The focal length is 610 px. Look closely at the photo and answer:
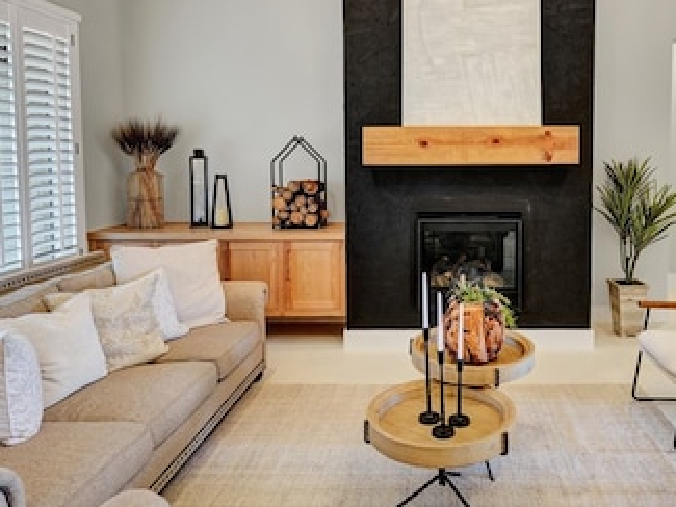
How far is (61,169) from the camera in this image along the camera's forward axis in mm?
4485

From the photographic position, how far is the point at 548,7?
4.27 meters

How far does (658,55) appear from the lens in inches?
191

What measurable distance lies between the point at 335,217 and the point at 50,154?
2214 millimetres

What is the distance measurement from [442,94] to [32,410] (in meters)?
3.20

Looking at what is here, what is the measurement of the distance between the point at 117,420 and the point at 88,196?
297 cm

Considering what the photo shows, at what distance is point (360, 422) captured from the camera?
11.7 ft

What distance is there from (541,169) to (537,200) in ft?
0.82

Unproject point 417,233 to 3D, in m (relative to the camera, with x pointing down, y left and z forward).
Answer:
(-0.16, -0.64, 4.71)

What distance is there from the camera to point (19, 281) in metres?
4.01

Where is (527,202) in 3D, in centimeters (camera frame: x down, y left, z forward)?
(-40, -149, 456)

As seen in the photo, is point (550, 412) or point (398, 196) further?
point (398, 196)

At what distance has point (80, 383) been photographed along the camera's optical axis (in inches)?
115

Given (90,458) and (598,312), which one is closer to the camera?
(90,458)

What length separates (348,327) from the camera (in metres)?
4.88

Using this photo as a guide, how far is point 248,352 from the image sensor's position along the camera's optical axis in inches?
152

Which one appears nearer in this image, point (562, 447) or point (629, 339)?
point (562, 447)

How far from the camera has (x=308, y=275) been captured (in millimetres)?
4941

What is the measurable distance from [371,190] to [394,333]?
114cm

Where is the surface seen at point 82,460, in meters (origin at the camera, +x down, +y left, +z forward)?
(0.69, 0.84, 2.34)

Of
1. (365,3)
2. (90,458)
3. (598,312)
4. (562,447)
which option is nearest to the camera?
(90,458)

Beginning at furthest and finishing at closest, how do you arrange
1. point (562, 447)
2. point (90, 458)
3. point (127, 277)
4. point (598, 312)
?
point (598, 312)
point (127, 277)
point (562, 447)
point (90, 458)

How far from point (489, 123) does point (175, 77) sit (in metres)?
2.87
